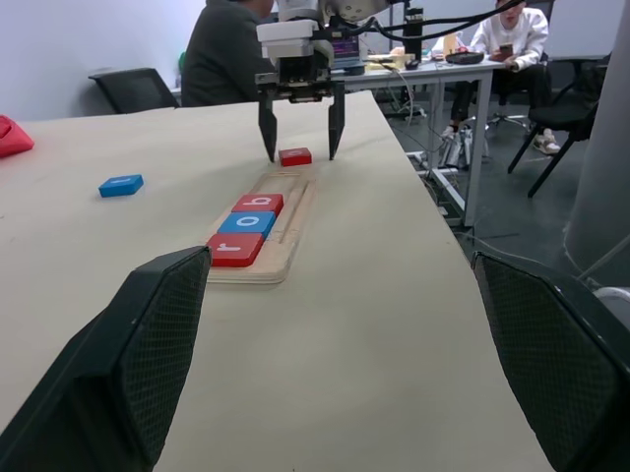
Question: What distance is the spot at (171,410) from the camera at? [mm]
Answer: 75 millimeters

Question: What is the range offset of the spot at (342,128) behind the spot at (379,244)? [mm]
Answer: 158 millimeters

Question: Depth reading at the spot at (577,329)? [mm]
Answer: 63 millimeters

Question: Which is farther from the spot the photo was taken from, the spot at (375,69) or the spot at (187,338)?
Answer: the spot at (375,69)

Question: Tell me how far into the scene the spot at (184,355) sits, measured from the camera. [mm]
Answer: 81 millimeters

